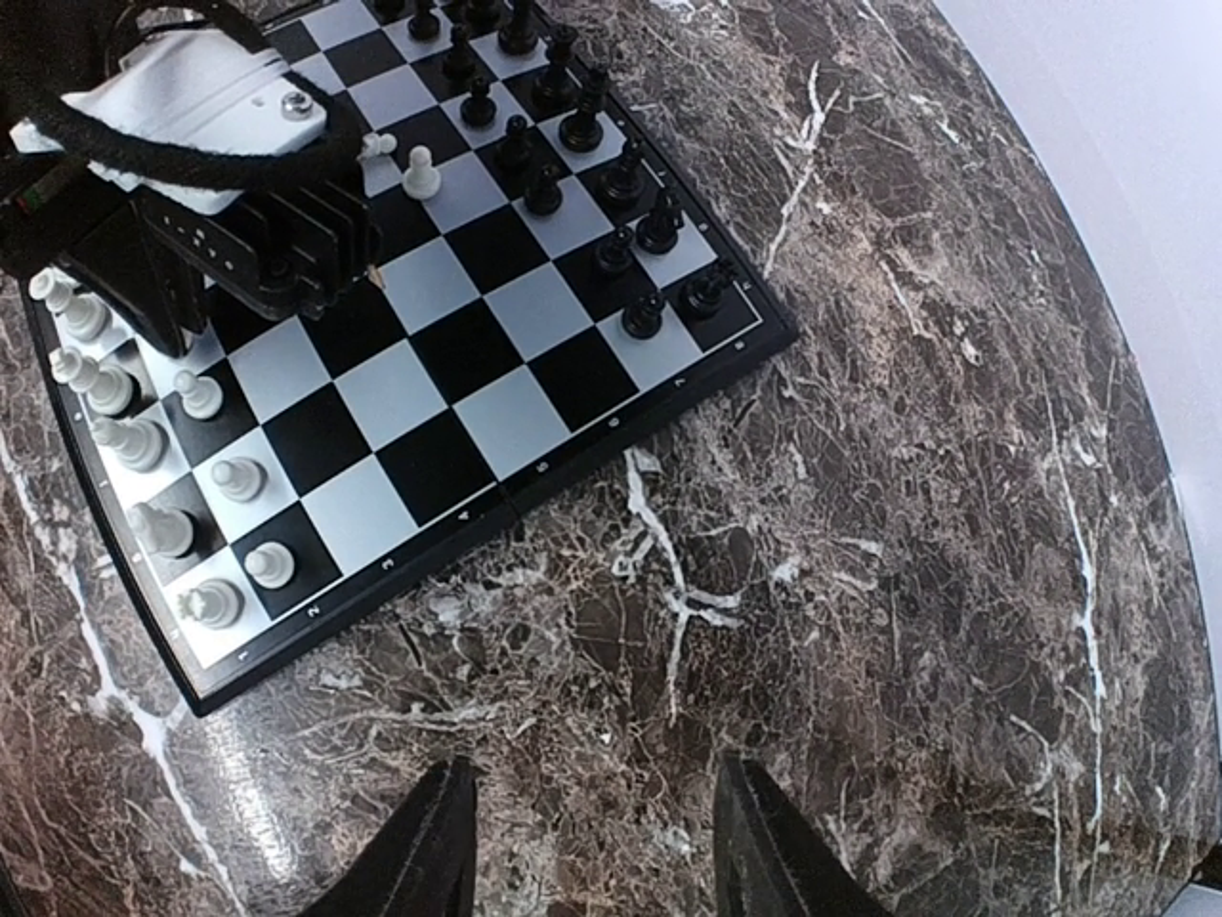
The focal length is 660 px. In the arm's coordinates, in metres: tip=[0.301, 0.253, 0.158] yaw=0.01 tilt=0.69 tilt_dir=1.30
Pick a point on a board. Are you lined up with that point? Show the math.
Board: pixel (478, 377)
Where the gripper would land if lowered straight down: (510, 680)
Gap right in the image: about -0.015 m
Gap up in the image: about 0.110 m
Image right, in the arm's axes = (cos(yaw), sin(yaw)) = (cos(0.01), sin(0.01)) = (1.000, 0.010)
Image up, in the arm's axes = (-sin(yaw), cos(yaw)) = (-0.010, 1.000)
Move = gap right * image right + gap up * image up = -0.015 * (1.000, 0.010) + 0.110 * (-0.010, 1.000) = (-0.016, 0.110) m
Goal = tip + move = (0.301, 0.253) + (-0.016, 0.110) = (0.285, 0.363) m
Length of the move = sqrt((-0.016)^2 + 0.110^2) = 0.111 m
Lined up (within 0.02 m)? 0.111 >= 0.02, so no
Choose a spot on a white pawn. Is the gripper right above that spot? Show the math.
White pawn: pixel (422, 180)
Where the gripper would land if lowered straight down: (510, 680)
Gap right in the image: about -0.042 m
Gap up in the image: about 0.189 m
Image right, in the arm's axes = (cos(yaw), sin(yaw)) = (cos(0.01), sin(0.01)) = (1.000, 0.010)
Image up, in the arm's axes = (-sin(yaw), cos(yaw)) = (-0.010, 1.000)
Move = gap right * image right + gap up * image up = -0.042 * (1.000, 0.010) + 0.189 * (-0.010, 1.000) = (-0.044, 0.189) m
Goal = tip + move = (0.301, 0.253) + (-0.044, 0.189) = (0.257, 0.442) m
Length of the move = sqrt((-0.044)^2 + 0.189^2) = 0.194 m
Lined up (within 0.02 m)? 0.194 >= 0.02, so no
